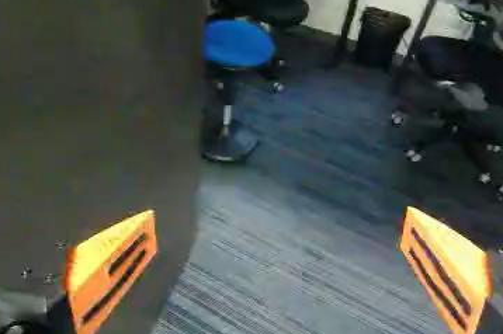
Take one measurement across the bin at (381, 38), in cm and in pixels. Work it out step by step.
Physical span ≈ 32.7 cm
Opposite edges: (358, 33), (398, 43)
Span in the image = √((398 - 358)² + (43 - 33)²) = 41 px
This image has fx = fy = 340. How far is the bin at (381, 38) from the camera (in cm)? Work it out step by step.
Depth = focal length × physical span / span in the image = 340 × 32.7 / 41 = 271.2 cm
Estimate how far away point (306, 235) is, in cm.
131.5
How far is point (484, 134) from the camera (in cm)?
211.5
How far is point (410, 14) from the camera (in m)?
2.72
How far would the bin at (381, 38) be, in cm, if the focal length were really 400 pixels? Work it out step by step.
Depth = focal length × physical span / span in the image = 400 × 32.7 / 41 = 319.0 cm
